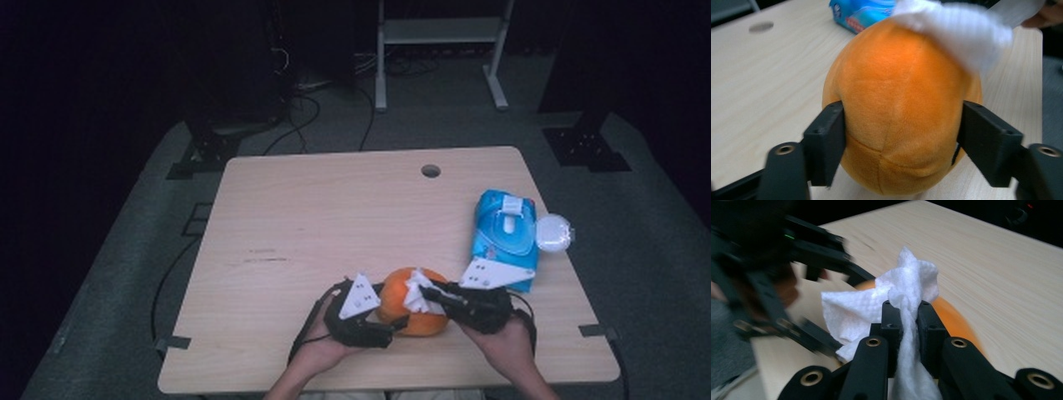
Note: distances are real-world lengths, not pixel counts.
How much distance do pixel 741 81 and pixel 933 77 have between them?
30.0 cm

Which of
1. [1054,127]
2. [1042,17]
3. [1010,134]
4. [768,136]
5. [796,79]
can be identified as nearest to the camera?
[1010,134]

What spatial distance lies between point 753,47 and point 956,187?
1.290 ft

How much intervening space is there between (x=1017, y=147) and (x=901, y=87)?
0.05m

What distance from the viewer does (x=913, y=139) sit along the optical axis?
0.255 ft

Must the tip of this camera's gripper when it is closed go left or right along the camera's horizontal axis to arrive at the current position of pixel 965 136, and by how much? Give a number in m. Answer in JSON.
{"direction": "right", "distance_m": 0.030}

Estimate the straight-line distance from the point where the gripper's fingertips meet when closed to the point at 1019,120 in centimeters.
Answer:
16.6

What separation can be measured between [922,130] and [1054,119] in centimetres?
128.4

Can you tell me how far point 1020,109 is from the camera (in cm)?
21.4

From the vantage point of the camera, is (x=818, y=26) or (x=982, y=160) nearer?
(x=982, y=160)

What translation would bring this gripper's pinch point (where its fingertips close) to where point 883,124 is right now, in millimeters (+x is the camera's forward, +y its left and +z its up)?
(-35, 11, -3)

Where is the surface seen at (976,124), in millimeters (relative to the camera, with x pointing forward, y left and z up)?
(82, -41, -11)

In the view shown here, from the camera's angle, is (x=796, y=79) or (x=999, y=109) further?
(x=796, y=79)

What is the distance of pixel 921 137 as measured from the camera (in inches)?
3.07

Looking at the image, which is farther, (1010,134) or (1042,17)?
(1042,17)

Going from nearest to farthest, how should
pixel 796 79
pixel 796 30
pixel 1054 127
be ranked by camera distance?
1. pixel 796 79
2. pixel 796 30
3. pixel 1054 127

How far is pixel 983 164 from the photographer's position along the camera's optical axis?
0.08m

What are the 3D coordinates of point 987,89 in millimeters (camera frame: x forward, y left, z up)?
(236, -133, 14)

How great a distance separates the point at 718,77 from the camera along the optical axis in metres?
0.27

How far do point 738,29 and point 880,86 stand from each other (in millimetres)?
460

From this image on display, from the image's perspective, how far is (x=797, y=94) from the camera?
24.3 cm

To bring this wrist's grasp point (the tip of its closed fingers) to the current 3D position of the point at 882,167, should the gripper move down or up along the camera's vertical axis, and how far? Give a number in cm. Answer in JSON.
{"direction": "down", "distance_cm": 2.2}

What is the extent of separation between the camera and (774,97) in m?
0.24

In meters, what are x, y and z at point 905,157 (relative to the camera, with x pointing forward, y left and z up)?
(0.078, -0.008, -0.025)

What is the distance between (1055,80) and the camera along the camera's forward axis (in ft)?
3.90

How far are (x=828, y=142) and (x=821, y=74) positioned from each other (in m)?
0.22

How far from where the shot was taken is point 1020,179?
65 mm
